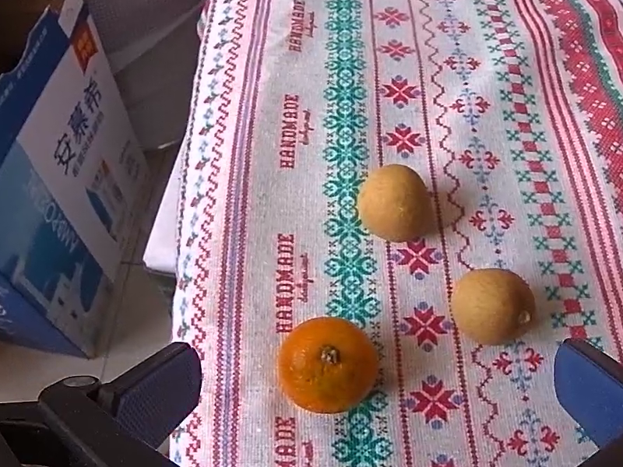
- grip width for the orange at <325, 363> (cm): 3.1
